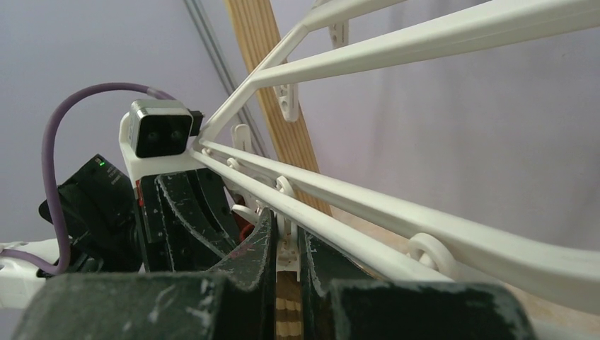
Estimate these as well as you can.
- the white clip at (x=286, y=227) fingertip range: 0.03 meters.
